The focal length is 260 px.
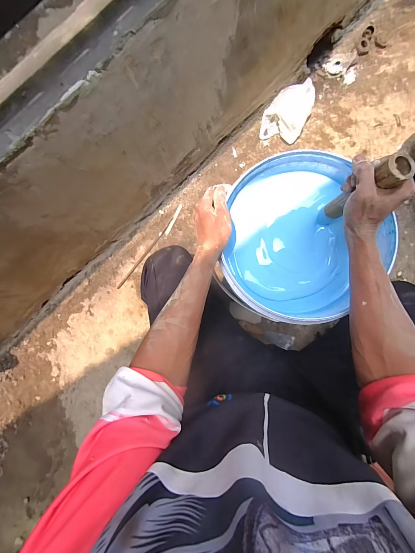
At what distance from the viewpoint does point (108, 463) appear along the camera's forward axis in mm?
249

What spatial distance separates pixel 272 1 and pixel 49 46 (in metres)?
0.475

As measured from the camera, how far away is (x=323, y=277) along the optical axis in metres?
0.530

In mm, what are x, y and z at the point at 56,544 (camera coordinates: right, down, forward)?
(-116, 207, 199)

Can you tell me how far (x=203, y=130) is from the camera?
2.398 ft

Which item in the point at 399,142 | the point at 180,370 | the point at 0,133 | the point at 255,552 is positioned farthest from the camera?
the point at 399,142

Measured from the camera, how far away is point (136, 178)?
0.683m

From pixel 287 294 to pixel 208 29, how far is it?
21.48 inches

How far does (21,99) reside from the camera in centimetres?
41.3

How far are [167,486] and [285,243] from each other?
440 mm

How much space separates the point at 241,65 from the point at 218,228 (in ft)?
1.615

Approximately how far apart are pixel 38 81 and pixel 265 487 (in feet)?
2.050

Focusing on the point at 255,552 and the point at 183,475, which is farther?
the point at 183,475

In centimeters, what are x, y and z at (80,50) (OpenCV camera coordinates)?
(-20.4, -36.1, 41.4)

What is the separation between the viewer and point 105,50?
410mm

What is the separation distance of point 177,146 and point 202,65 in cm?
19.3

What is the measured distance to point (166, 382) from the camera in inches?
12.94

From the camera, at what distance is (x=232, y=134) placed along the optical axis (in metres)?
0.844

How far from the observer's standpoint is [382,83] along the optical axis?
2.789 feet

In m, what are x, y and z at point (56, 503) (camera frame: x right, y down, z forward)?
(-0.134, 0.202, 0.230)

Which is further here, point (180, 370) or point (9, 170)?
point (9, 170)

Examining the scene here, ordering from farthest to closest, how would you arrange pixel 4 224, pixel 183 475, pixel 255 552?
pixel 4 224
pixel 183 475
pixel 255 552

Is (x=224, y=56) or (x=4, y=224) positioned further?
(x=224, y=56)
